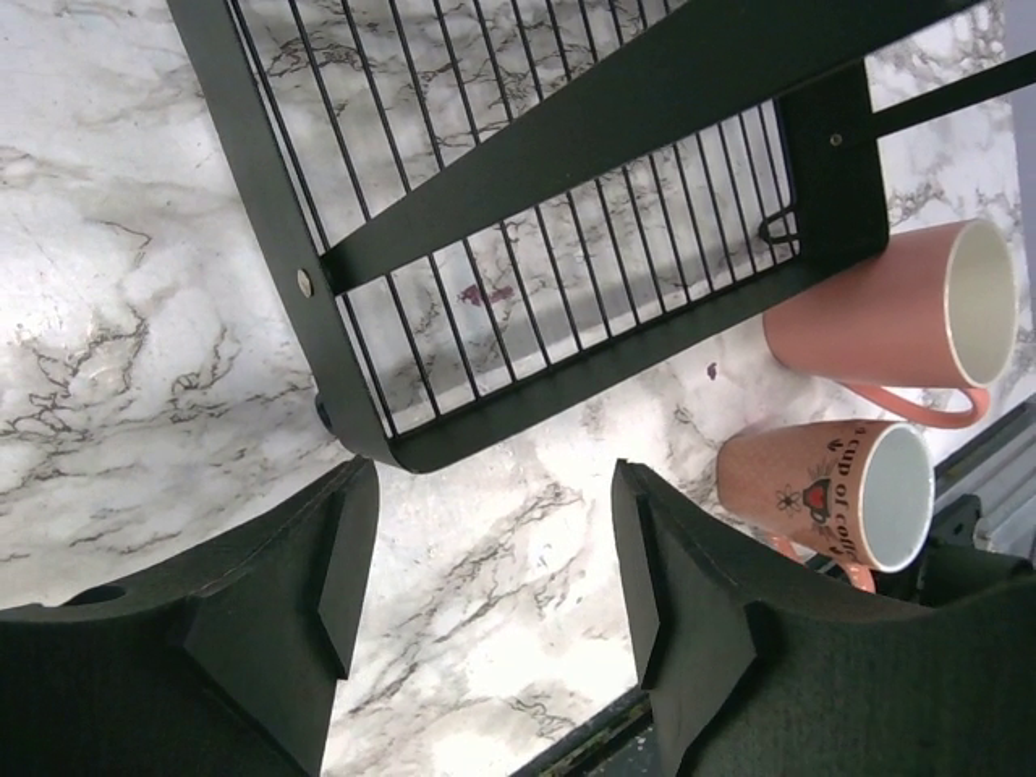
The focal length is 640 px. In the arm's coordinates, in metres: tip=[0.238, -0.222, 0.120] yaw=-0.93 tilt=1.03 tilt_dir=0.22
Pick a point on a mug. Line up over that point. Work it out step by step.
Mug: pixel (923, 316)
Spot straight below the gripper: (406, 462)
Offset right in the picture ≈ 0.235 m
Offset up in the picture ≈ 0.058 m
Picture right, in the arm's axes = (cos(yaw), sin(yaw)) = (cos(-0.93), sin(-0.93)) = (0.598, -0.802)
Picture up, in the arm's axes = (-sin(yaw), cos(yaw)) = (0.802, 0.598)
Move = offset right * picture right + offset up * picture up = 0.235 * (0.598, -0.802) + 0.058 * (0.802, 0.598) = (0.187, -0.154) m
Goal = tip + move = (0.238, -0.222) + (0.187, -0.154) = (0.425, -0.376) m
Length of the move = sqrt(0.187^2 + (-0.154)^2) = 0.242 m
Lined up before moving (within 0.02 m)? 0.242 >= 0.02, so no
